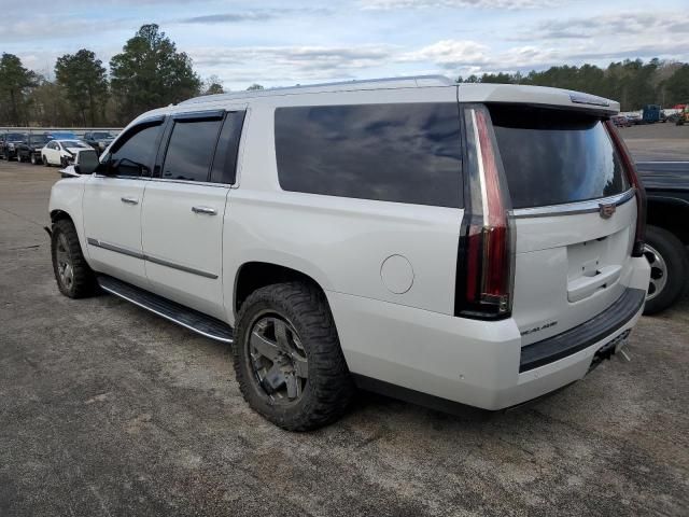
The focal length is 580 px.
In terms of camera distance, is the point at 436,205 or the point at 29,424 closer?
the point at 436,205

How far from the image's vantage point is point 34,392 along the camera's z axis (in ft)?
12.2

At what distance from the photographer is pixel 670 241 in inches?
194

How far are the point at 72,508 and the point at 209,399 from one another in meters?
1.14

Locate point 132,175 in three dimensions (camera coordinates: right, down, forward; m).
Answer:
(-1.66, -0.65, 4.54)

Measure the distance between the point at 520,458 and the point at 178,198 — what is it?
2.63 m

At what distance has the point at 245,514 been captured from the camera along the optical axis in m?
2.54

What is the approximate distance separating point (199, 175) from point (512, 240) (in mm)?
2238

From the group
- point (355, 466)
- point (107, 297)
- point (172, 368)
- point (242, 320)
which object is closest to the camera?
point (355, 466)

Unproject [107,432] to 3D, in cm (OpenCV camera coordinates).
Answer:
(-132, 97, 322)

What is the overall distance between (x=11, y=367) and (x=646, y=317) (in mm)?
5171

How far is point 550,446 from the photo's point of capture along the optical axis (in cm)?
306

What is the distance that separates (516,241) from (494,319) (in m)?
0.33

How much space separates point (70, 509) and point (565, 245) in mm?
2517

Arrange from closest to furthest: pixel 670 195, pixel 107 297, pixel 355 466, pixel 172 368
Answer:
pixel 355 466 < pixel 172 368 < pixel 670 195 < pixel 107 297

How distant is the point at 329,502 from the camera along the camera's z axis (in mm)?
2617

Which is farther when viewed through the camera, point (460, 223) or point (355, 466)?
point (355, 466)

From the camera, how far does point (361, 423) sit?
10.9 ft

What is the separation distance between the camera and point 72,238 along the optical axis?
547cm

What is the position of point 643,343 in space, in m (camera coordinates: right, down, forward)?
(2.33, 0.66, 4.53)

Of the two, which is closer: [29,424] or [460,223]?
[460,223]

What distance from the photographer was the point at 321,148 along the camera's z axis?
10.1ft

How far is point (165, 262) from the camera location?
4.10 meters
